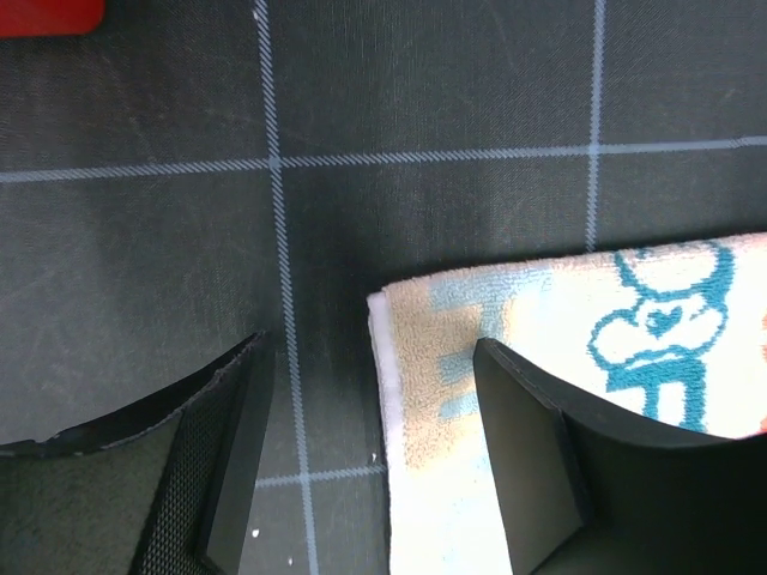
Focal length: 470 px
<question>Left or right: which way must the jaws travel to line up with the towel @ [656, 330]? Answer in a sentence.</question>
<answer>To bring the tool in line with the towel @ [656, 330], nudge it right.</answer>
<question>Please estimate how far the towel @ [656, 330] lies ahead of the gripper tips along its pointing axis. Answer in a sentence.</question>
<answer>The forward offset of the towel @ [656, 330] from the gripper's fingertips along the gripper's pointing direction is 1.5 cm.</answer>
